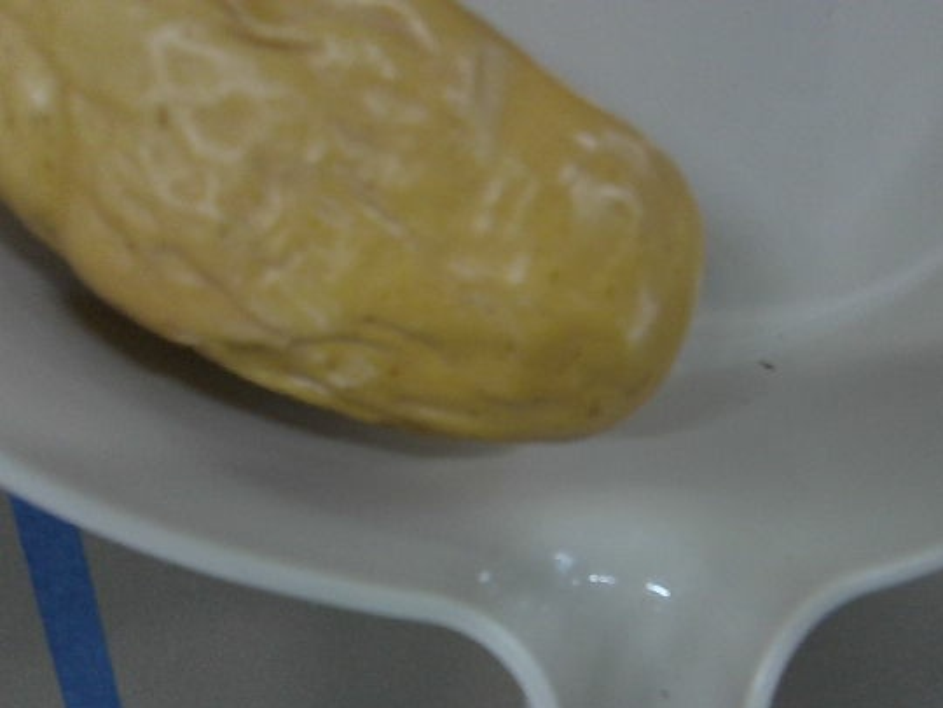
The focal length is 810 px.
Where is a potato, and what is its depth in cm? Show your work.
Position in the image: (343, 196)
Edges: (25, 220), (699, 220)
Size in the image = 699 - 25 = 674 px
Actual size ≈ 7.7 cm
Depth = focal length · actual size / size in the image = 810 · 7.7 / 674 = 9.3 cm
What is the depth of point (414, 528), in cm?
9.6
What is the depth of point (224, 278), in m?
0.08
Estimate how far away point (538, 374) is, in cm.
9.3
